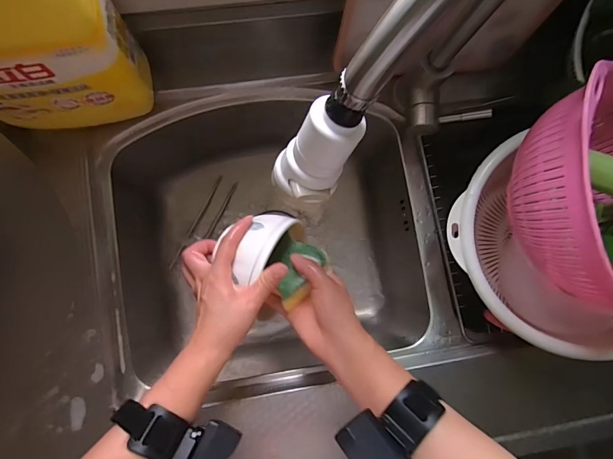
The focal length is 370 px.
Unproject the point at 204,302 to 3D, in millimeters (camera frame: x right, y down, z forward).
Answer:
(-99, 71, 362)

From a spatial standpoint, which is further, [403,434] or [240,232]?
[240,232]

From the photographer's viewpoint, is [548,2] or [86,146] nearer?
[548,2]

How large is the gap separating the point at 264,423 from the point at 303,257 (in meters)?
0.219

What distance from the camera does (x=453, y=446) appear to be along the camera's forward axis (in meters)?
0.287

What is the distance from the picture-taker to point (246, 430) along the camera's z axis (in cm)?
45.3

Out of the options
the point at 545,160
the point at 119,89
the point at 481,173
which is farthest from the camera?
the point at 481,173

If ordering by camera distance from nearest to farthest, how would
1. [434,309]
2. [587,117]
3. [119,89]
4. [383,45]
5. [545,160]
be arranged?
[383,45]
[587,117]
[545,160]
[119,89]
[434,309]

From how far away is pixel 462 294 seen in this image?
493 mm

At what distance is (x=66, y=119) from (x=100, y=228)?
131 mm

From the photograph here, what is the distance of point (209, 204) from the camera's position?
66.5cm

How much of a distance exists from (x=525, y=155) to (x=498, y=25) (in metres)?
0.195

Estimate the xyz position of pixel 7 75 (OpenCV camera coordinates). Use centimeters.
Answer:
(-26.7, -13.8, 33.4)

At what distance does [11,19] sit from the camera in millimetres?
281

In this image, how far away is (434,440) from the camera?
29.5cm

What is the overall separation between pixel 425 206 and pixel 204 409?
383 mm

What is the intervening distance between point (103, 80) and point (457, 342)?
51.4cm

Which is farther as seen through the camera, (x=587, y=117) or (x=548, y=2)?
(x=548, y=2)

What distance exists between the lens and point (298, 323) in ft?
1.263

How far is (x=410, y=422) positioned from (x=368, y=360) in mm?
59

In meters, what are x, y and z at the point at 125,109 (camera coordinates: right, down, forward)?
(-0.212, -0.140, 0.438)

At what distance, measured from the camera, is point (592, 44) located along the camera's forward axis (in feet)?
1.462

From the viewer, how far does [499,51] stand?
1.580ft
